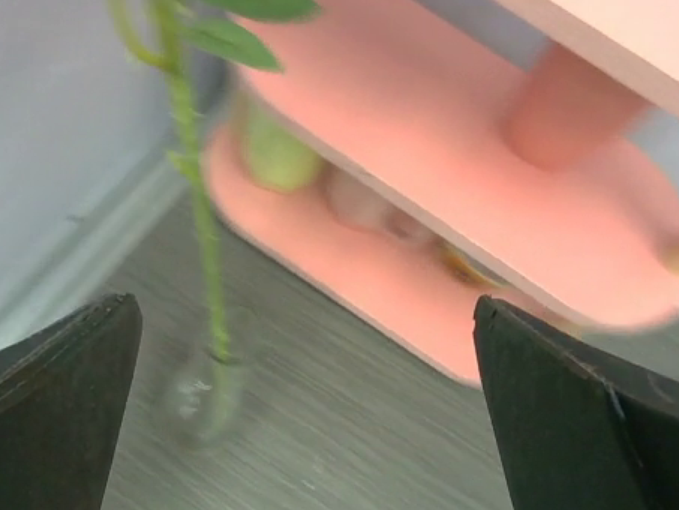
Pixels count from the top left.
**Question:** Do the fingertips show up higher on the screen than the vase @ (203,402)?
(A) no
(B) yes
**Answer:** (B)

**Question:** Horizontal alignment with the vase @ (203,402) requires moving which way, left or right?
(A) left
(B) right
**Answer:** (A)

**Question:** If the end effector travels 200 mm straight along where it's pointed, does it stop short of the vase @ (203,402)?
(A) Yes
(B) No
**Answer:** (B)

